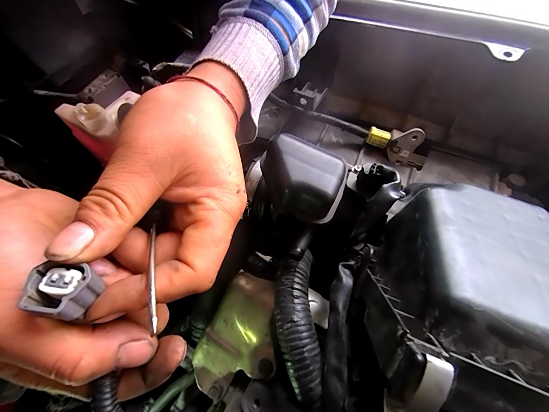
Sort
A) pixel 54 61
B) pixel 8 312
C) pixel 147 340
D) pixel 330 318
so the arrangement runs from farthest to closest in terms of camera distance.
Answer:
pixel 54 61, pixel 330 318, pixel 147 340, pixel 8 312

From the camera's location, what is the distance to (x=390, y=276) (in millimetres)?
170

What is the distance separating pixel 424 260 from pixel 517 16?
30.9cm

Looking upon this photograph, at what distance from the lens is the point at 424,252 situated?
5.61 inches

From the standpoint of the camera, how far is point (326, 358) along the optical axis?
169 millimetres

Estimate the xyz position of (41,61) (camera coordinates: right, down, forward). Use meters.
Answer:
(-0.350, -0.217, 0.383)

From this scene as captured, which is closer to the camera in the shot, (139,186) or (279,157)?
(139,186)

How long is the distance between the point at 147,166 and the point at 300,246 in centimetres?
12.4

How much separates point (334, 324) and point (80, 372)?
0.464ft

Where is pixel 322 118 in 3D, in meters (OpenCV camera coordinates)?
(0.064, -0.117, 0.338)

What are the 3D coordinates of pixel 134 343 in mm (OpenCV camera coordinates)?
(-67, 66, 121)

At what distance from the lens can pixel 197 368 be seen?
23.7cm

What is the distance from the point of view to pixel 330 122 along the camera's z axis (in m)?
0.34

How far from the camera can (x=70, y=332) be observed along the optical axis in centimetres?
10.9

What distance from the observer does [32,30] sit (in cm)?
38.0

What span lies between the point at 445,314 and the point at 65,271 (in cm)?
16.4

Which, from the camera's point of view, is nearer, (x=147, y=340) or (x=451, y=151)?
(x=147, y=340)

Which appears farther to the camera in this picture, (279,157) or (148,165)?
(279,157)

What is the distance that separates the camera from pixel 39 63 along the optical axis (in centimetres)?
38.1

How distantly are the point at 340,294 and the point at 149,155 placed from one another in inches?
5.99

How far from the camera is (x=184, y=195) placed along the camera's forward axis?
0.13 meters

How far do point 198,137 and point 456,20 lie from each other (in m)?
0.33

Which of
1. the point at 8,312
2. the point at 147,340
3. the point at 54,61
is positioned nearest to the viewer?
the point at 8,312
